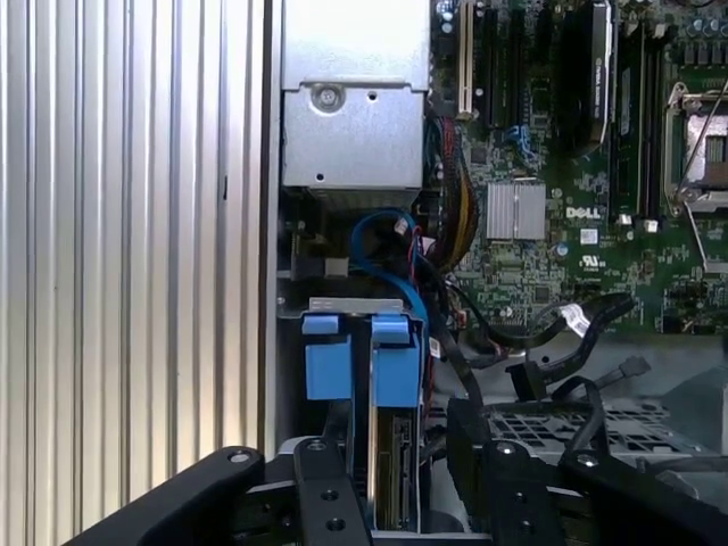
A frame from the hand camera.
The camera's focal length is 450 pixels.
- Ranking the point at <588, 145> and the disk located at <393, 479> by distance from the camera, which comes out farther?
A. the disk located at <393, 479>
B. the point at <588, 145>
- B
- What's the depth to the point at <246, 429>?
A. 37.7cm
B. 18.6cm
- A
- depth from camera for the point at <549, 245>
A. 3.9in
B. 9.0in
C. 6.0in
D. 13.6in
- D
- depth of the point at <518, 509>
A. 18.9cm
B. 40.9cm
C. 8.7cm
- C
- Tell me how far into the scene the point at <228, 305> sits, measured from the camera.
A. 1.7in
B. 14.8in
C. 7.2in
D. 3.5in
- B
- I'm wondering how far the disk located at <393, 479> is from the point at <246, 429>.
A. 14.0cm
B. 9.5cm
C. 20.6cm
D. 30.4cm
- C
